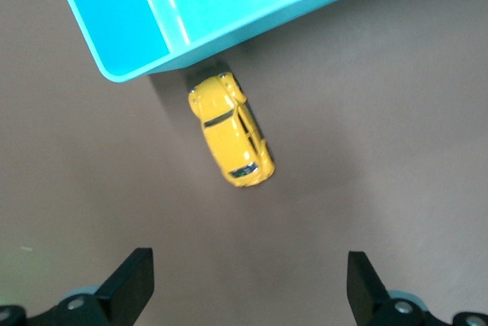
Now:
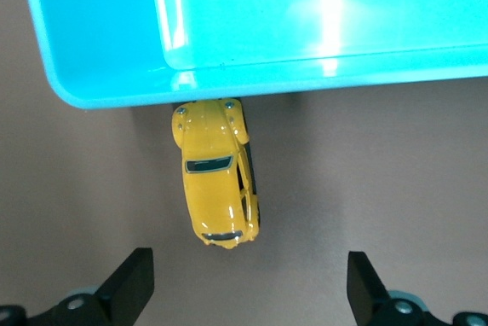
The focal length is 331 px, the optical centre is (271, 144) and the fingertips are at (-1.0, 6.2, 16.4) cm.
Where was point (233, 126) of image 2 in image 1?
[230, 89]
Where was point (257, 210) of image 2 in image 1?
[267, 150]
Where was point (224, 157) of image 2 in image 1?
[228, 111]
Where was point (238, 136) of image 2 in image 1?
[237, 97]
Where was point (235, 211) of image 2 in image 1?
[249, 153]
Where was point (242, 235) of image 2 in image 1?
[257, 167]
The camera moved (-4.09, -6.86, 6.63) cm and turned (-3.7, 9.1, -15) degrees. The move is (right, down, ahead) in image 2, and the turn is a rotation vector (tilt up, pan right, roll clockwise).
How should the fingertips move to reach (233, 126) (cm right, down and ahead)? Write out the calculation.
Same point in image 1: (230, 89)
Lens distortion: small
Without the rotation = (230, 89) rotated by (3.7, -9.1, 15) degrees = (194, 49)
Shift in y = 49 - 126 = -77 px
Pixels from centre = 49 - 144 = -95 px
Depth = (focal length × move down - pixels from centre × move ahead) / shift = (331 × (-6.86) - (-95) × 6.63) / (-77) = (-2270.66 - (-629.85)) / (-77) = -1640.81 / (-77) = 21.3 cm
Right of the camera = (x - centre x) × depth / focal length = (233 - 271) × 21.3 / 331 = -2.4 cm
Down from the camera = (y - centre y) × depth / focal length = (126 - 144) × 21.3 / 331 = -1.2 cm
Offset = (right, down, depth) - fingertips = (-2.4, -1.2, 21.3) - (-1.0, 6.2, 16.4) = (-1.4, -7.4, 4.9) cm
Is that point where the fingertips would close? no
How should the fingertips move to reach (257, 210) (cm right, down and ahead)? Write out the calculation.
Same point in image 1: (267, 150)
Lens distortion: small
Without the rotation = (267, 150) rotated by (3.7, -9.1, 15) degrees = (216, 121)
Shift in y = 121 - 210 = -89 px
Pixels from centre = 121 - 144 = -23 px
Depth = (focal length × move down - pixels from centre × move ahead) / shift = (331 × (-6.86) - (-23) × 6.63) / (-89) = (-2270.66 - (-152.49)) / (-89) = -2118.17 / (-89) = 23.8 cm
Right of the camera = (x - centre x) × depth / focal length = (257 - 271) × 23.8 / 331 = -1.0 cm
Down from the camera = (y - centre y) × depth / focal length = (210 - 144) × 23.8 / 331 = 4.7 cm
Offset = (right, down, depth) - fingertips = (-1.0, 4.7, 23.8) - (-1.0, 6.2, 16.4) = (0.0, -1.5, 7.4) cm
Is that point where the fingertips would close? no
